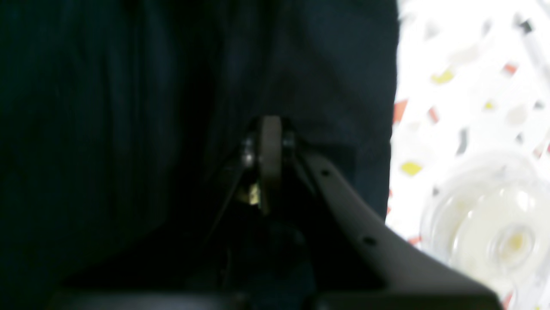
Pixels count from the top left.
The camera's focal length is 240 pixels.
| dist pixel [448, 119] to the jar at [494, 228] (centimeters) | 7.4 |
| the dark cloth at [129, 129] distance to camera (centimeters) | 13.2 |
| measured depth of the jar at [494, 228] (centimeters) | 14.1 |
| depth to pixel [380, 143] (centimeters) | 13.2 |
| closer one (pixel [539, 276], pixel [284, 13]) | pixel [284, 13] |
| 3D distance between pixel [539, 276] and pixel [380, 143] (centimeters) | 13.9 |
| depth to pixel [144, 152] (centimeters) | 13.4 |
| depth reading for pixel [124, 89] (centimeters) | 12.8 |
